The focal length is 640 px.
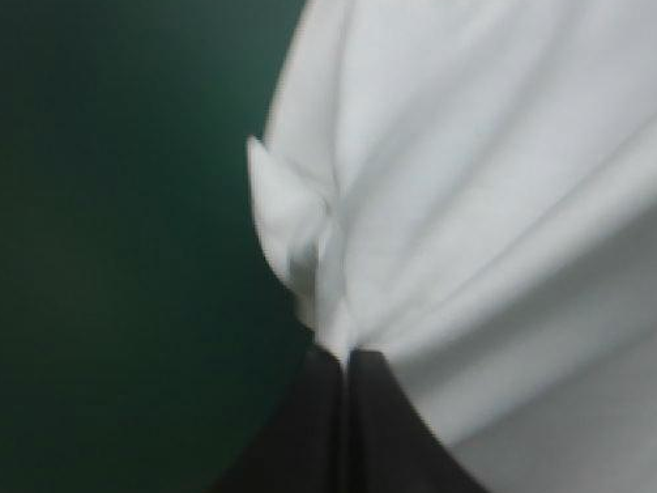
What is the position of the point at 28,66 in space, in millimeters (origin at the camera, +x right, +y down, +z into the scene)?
(-198, -119, 430)

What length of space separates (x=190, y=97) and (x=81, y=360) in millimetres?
173

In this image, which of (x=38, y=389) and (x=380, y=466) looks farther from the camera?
(x=38, y=389)

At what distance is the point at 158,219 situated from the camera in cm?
39.8

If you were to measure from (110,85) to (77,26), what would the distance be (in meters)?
0.049

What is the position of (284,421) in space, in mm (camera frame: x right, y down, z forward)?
(-6, 24, 91)

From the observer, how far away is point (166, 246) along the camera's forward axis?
1.294 ft

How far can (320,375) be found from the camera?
0.340 ft

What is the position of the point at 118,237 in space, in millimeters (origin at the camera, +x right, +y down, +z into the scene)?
(-129, -6, 402)

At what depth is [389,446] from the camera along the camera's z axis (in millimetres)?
84

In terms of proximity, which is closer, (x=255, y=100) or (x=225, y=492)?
(x=225, y=492)

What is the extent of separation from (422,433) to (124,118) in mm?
370

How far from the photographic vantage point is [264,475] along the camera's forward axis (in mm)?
78

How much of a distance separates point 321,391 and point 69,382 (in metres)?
0.337

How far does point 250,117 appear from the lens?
1.287ft

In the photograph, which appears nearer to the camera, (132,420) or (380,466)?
(380,466)

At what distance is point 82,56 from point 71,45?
0.040 feet

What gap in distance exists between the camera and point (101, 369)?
39.1cm

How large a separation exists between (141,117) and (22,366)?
0.169 m

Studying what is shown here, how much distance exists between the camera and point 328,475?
0.084 m

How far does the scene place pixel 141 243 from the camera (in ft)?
1.307
